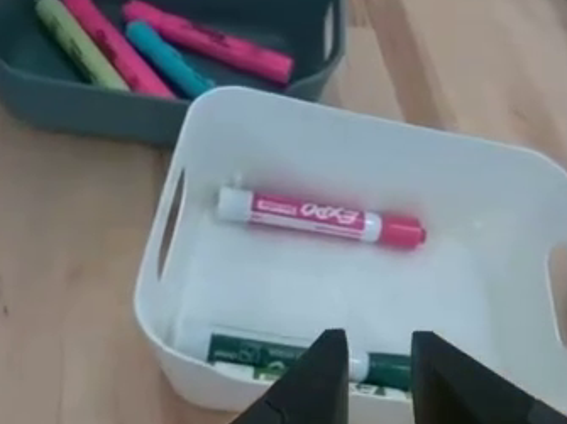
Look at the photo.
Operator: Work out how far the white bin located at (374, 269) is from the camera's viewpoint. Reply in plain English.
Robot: The white bin appears at a camera distance of 31.9cm.
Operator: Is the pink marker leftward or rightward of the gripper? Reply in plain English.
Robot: Horizontally, the pink marker is offset from the gripper to the left.
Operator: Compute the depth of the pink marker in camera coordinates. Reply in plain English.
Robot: The estimated depth of the pink marker from the camera is 30.8cm.
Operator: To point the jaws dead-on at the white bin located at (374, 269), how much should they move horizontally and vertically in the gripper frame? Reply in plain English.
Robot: The in-plane displacement from the gripper axis to the white bin located at (374, 269) amounts to 1.6cm to the right and 6.5cm down.
